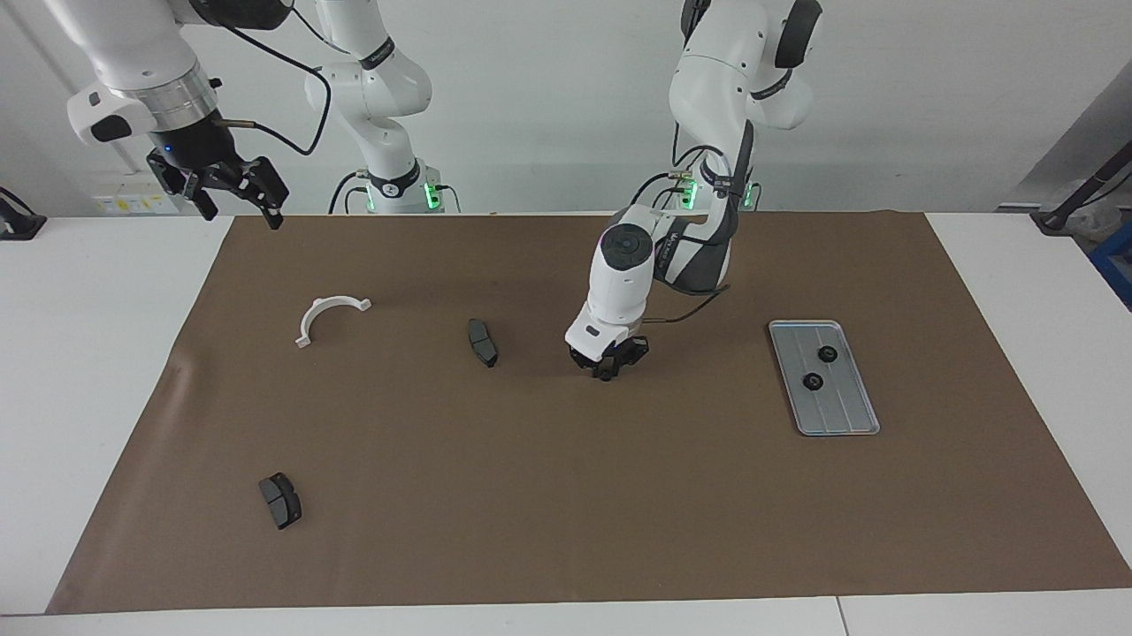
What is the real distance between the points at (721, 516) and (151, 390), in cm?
100.3
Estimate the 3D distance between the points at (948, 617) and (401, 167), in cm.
130.3
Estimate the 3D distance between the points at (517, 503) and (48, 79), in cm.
185.7
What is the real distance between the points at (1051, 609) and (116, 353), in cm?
159.4
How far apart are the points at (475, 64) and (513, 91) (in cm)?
13.8
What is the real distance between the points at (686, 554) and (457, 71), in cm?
144.6
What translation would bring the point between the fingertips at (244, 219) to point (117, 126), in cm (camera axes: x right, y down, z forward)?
-1.4, -5.7, -18.7
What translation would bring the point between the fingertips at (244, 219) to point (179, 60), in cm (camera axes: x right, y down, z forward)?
4.9, -12.1, -19.0
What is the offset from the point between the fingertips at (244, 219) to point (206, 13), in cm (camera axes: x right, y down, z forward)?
7.0, -17.1, -18.2
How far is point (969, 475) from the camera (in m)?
0.903
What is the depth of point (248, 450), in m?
0.903
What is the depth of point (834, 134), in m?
1.856
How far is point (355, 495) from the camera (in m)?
0.861
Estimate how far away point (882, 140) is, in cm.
189.3
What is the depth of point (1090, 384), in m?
1.017
